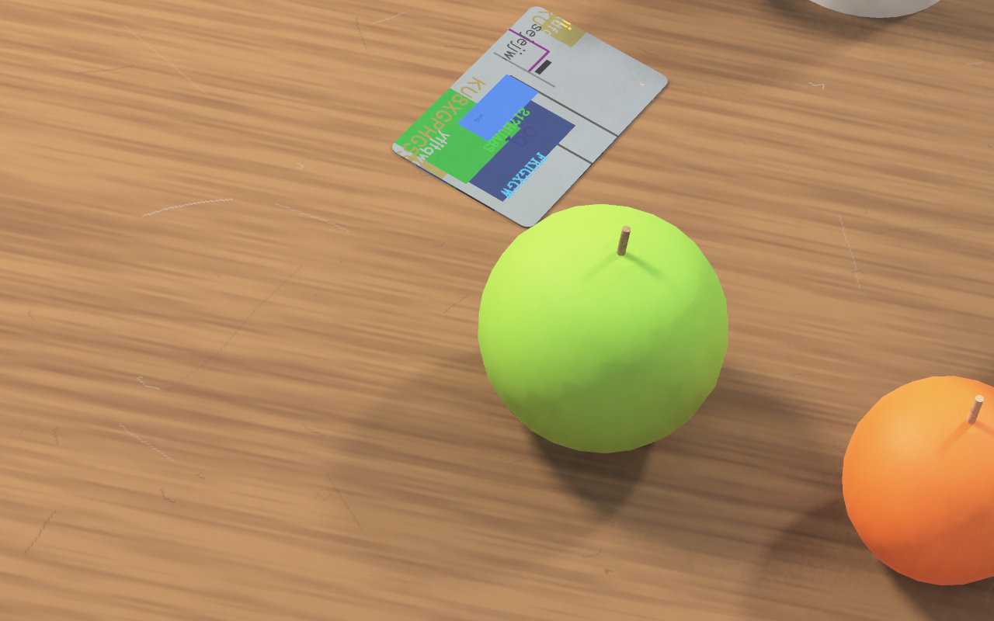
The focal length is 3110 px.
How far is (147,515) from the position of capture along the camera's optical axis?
0.885m

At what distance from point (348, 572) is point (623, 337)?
10.3cm

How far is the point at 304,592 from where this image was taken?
34.43 inches

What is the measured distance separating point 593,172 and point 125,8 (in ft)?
0.534

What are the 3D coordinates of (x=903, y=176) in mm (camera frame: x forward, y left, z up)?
(1009, -132, 43)

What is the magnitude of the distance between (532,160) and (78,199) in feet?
0.474

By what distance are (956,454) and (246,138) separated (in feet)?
0.840

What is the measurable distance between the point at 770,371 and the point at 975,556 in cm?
10.5

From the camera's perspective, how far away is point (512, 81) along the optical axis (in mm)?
1014

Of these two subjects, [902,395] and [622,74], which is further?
[622,74]

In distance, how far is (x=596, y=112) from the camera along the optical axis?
1.010 metres

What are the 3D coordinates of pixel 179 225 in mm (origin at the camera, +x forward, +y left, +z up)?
(957, 97, 26)

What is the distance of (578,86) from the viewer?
1016mm

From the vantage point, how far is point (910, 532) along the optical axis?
0.871m

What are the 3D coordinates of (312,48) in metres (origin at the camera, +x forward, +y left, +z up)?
(1.013, 0.060, 0.085)

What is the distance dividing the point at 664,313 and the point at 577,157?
0.131 m

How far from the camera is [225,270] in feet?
3.109

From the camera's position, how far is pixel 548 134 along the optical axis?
3.282ft

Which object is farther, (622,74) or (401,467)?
(622,74)

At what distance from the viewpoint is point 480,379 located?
932 mm
